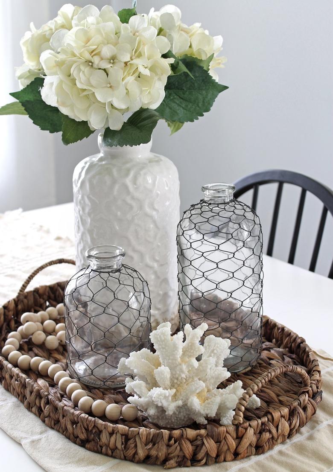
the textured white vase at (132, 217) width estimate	6.0in
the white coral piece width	6.9in
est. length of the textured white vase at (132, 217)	11.2in
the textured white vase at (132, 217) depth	44.0in
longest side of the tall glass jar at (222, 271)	10.4in
